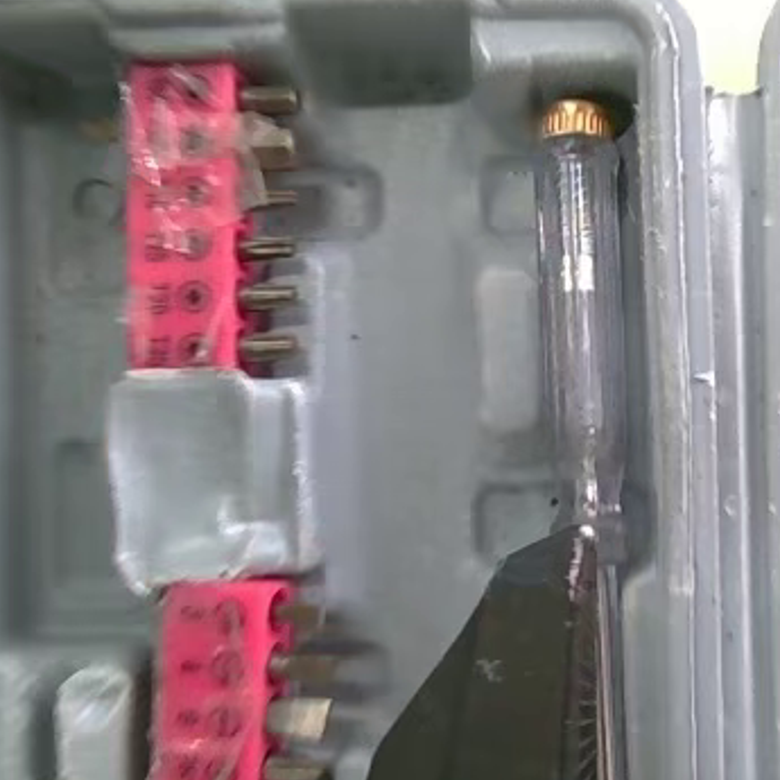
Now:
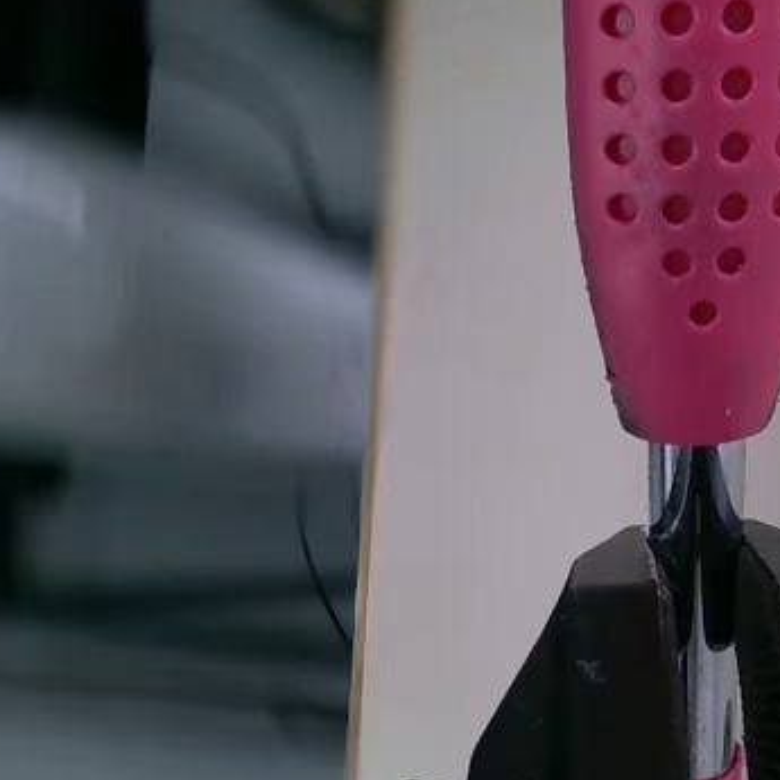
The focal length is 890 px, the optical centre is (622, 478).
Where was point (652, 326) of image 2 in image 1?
moved
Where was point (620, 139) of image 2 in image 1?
moved
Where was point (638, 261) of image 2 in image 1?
moved
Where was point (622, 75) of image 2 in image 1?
moved
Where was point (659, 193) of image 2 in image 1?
moved
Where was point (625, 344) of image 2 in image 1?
moved
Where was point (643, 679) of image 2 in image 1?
on the gripper
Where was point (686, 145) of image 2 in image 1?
moved
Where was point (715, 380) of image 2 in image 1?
moved
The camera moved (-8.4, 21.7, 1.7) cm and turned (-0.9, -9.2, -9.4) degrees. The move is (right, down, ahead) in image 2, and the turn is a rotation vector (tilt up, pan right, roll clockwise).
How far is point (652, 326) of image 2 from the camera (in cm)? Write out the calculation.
Match in image 1: it moved, so can't triangulate
Depth ≈ 8.0 cm
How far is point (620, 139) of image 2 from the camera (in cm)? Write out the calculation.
Match in image 1: it moved, so can't triangulate
Depth ≈ 7.4 cm
